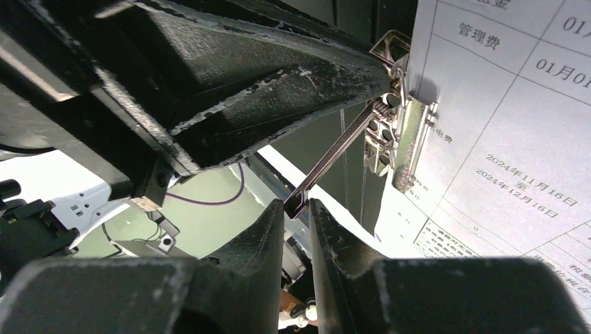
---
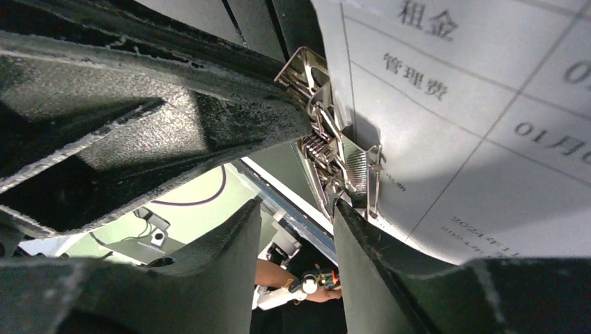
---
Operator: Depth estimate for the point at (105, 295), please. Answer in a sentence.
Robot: I'd estimate 0.035 m.
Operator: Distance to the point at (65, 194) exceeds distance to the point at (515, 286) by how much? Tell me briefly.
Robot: Looks like 0.057 m.
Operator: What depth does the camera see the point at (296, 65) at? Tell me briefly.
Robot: Roughly 0.078 m from the viewpoint.
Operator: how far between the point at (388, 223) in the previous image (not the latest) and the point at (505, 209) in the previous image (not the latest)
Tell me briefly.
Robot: ~0.109 m
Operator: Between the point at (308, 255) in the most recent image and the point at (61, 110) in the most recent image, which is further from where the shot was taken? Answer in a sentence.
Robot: That would be the point at (308, 255) in the most recent image.
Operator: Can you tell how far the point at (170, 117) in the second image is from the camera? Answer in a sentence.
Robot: It's roughly 0.073 m from the lens.
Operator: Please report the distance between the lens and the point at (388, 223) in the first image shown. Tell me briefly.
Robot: Maybe 0.218 m.
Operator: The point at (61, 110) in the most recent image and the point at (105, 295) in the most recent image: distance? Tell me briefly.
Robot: 0.056 m
